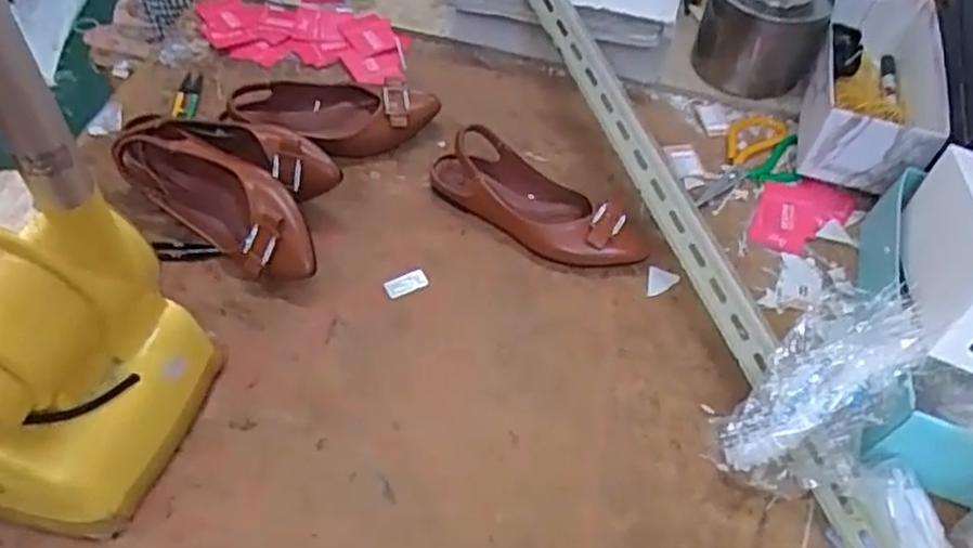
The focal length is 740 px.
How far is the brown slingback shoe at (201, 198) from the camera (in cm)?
72.5
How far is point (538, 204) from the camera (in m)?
0.732
